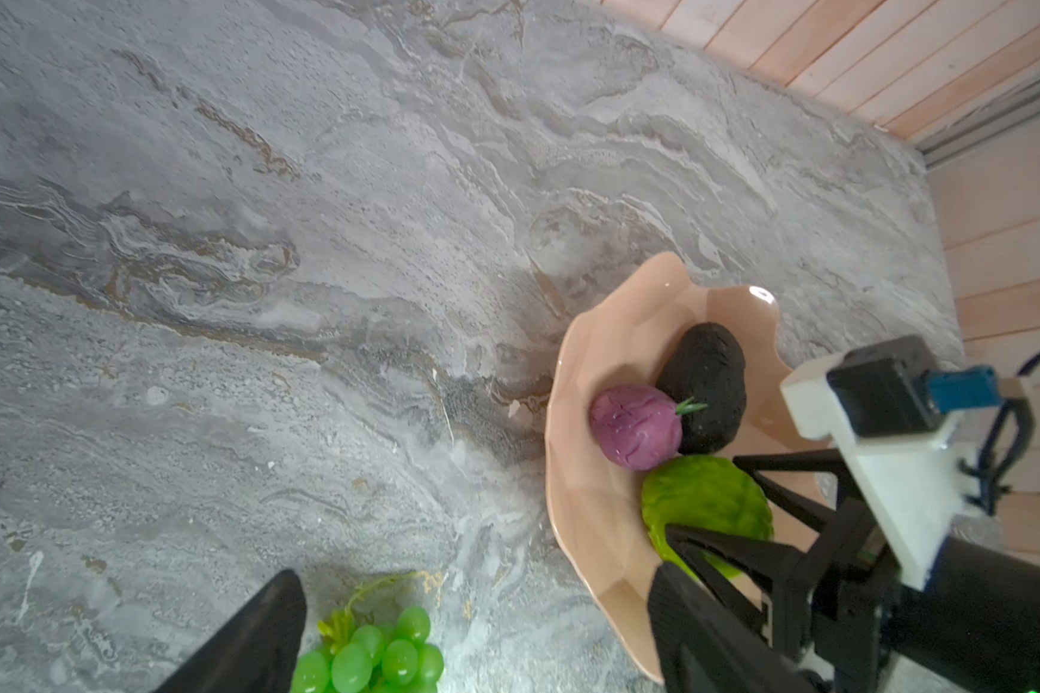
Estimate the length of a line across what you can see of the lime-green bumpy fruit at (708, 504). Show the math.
Real size ≈ 7.2 cm
Edges: (649, 533), (755, 482)
Apparent size = √((755 - 649)² + (533 - 482)²) = 118 px
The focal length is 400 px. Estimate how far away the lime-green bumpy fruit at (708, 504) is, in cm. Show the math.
Depth = focal length × real size / apparent size = 400 × 7.2 / 118 = 24.4 cm
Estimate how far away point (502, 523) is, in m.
0.272
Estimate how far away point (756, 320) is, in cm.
30.9
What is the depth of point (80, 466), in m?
0.207
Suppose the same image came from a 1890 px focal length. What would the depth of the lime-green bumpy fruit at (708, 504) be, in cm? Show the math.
Depth = focal length × real size / apparent size = 1890 × 7.2 / 118 = 115.3 cm
